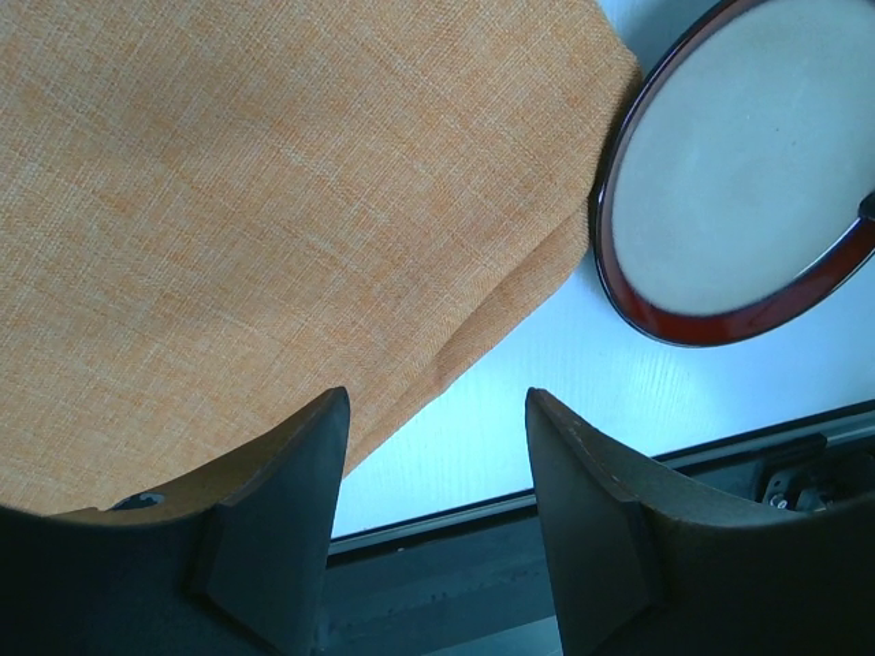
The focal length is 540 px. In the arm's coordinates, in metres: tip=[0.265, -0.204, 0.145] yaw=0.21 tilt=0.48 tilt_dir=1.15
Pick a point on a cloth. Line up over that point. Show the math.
Cloth: at (268, 204)
Going straight down, the gripper lands at: (351, 253)
Error right in the image: about -0.033 m
Error up in the image: about 0.026 m
Image right, in the arm's axes = (cos(yaw), sin(yaw)) = (cos(0.21), sin(0.21)) = (0.978, 0.208)
Image up, in the arm's axes = (-sin(yaw), cos(yaw)) = (-0.208, 0.978)
Move = error right * image right + error up * image up = -0.033 * (0.978, 0.208) + 0.026 * (-0.208, 0.978) = (-0.038, 0.019) m
Target = tip + move = (0.265, -0.204) + (-0.038, 0.019) = (0.227, -0.185) m
Length of the move = sqrt((-0.038)^2 + 0.019^2) = 0.042 m
Lined up before the move (within 0.02 m)? 0.042 >= 0.02, so no
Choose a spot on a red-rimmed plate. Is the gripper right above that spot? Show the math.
Red-rimmed plate: at (733, 208)
Going straight down, the gripper lands at: (351, 253)
Error right in the image: about 0.218 m
Error up in the image: about 0.006 m
Image right, in the arm's axes = (cos(yaw), sin(yaw)) = (cos(0.21), sin(0.21)) = (0.978, 0.208)
Image up, in the arm's axes = (-sin(yaw), cos(yaw)) = (-0.208, 0.978)
Move = error right * image right + error up * image up = 0.218 * (0.978, 0.208) + 0.006 * (-0.208, 0.978) = (0.212, 0.051) m
Target = tip + move = (0.265, -0.204) + (0.212, 0.051) = (0.477, -0.153) m
Length of the move = sqrt(0.212^2 + 0.051^2) = 0.218 m
Lined up (within 0.02 m)? 0.218 >= 0.02, so no
